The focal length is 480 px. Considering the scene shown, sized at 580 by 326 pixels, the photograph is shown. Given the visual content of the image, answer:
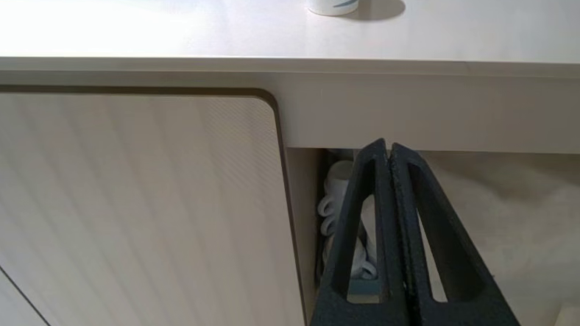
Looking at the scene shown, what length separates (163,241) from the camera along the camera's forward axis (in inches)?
23.78

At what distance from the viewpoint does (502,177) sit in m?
0.694

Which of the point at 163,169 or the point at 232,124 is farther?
the point at 163,169

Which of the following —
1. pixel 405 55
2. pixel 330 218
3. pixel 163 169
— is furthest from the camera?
pixel 330 218

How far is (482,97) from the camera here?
0.417m

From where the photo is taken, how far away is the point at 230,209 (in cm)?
54.8

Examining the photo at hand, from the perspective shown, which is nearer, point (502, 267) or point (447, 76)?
point (447, 76)

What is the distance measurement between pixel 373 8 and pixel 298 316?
429mm

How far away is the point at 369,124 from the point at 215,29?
17.3 centimetres

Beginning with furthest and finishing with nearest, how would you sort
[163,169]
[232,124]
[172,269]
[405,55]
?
[172,269], [163,169], [232,124], [405,55]

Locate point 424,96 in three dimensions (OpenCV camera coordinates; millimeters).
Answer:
(122, -61, 426)

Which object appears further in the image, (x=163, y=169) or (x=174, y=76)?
(x=163, y=169)

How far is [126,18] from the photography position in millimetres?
511

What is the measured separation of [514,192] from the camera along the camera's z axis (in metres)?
0.680

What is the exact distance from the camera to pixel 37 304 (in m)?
0.747

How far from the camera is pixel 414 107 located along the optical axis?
43.6cm

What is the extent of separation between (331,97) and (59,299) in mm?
531

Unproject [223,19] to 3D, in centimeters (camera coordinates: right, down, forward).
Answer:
(-6.4, -14.2, 48.9)

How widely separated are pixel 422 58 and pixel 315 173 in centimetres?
36.7

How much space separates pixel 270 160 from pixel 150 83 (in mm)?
132

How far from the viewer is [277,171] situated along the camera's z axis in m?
0.499

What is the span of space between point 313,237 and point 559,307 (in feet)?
1.322

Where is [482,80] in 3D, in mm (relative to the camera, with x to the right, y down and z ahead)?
(169, -73, 406)
